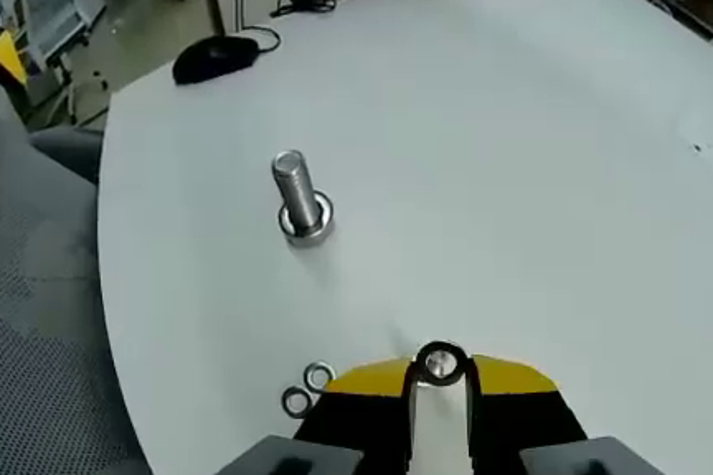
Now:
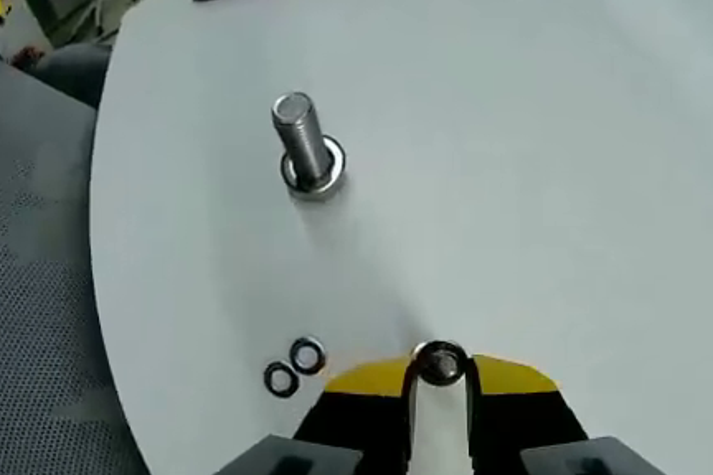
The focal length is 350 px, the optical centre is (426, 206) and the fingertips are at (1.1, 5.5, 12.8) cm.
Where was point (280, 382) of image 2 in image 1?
[296, 404]
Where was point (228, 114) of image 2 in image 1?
[223, 181]
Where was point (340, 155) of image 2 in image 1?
[328, 206]
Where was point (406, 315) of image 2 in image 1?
[400, 332]
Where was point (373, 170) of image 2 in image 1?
[358, 215]
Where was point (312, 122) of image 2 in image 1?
[304, 175]
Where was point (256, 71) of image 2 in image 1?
[243, 142]
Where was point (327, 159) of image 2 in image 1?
[317, 209]
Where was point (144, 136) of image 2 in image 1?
[146, 204]
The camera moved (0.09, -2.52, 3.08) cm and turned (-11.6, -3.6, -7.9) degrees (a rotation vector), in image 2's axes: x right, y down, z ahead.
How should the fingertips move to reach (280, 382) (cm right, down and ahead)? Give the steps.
In image 1: (296, 404)
Lens distortion: noticeable, but triangulation still works here
With the camera's turn undone = (296, 404) rotated by (11.6, 3.6, 7.9) degrees = (311, 300)
Shift in y = 300 - 382 = -82 px
Pixels from centre = 300 - 206 = 94 px
Depth = (focal length × move down - pixels from centre × move ahead) / shift = (350 × (-2.52) - 94 × 3.08) / (-82) = (-882 - 289.52) / (-82) = -1171.52 / (-82) = 14.3 cm
Right of the camera ≈ -7.1 cm
Down from the camera ≈ 8.5 cm
From the fingertips = (right, down, depth) - fingertips = (-7.1, 8.5, 14.3) - (1.1, 5.5, 12.8) = (-8.2, 3.0, 1.5) cm
Would closing now pinch that exact spot? no
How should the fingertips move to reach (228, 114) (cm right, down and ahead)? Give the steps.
In image 1: (223, 181)
Lens distortion: too large to triangulate
Estimated depth ≈ 21.0 cm
Right of the camera ≈ -13.8 cm
Down from the camera ≈ -6.4 cm
From the fingertips = (right, down, depth) - fingertips = (-13.8, -6.4, 21.0) - (1.1, 5.5, 12.8) = (-14.9, -11.9, 8.2) cm
Would closing now pinch that exact spot? no
